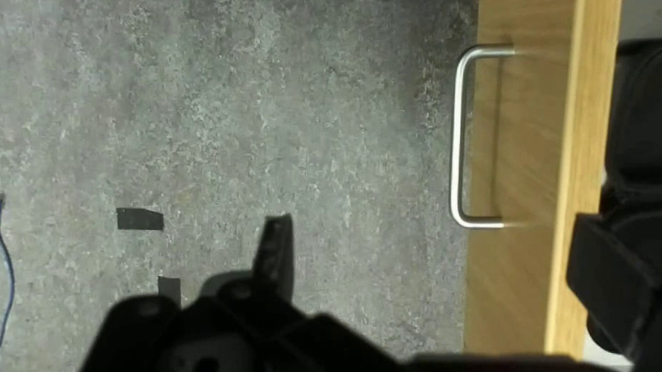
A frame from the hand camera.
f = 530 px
I want to know how far the surface at <21, 189> is from the camera.
111.7 centimeters
Let me check the distance from the surface at <647, 118> to the handle @ <457, 133>.
12.1 centimeters
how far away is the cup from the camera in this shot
not in this picture
The floor @ <298, 91> or the surface at <528, 166>: which one is farther away from the camera?
the floor @ <298, 91>
